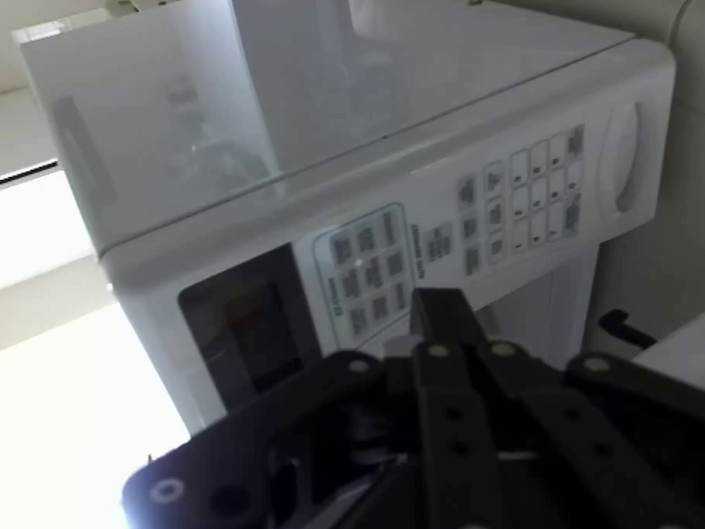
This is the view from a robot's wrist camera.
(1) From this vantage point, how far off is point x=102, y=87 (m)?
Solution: About 0.354 meters.
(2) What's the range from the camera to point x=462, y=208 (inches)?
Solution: It's roughly 10.2 inches from the lens.
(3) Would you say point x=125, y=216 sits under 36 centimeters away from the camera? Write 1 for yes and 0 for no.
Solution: 1
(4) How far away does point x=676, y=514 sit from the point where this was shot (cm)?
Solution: The depth is 7.4 centimeters.
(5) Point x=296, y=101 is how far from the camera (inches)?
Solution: Around 11.7 inches.
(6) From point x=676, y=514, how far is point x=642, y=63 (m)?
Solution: About 0.272 meters apart.
